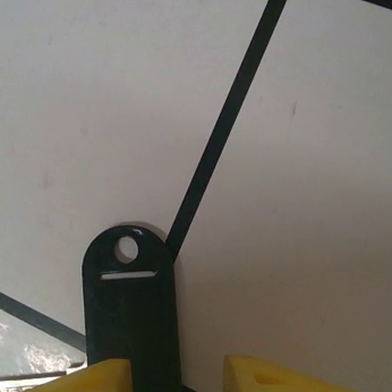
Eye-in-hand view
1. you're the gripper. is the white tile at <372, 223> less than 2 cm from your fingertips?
No
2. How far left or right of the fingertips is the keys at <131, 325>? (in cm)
Left by 1.1 cm
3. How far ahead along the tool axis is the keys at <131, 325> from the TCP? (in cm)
~1.4 cm
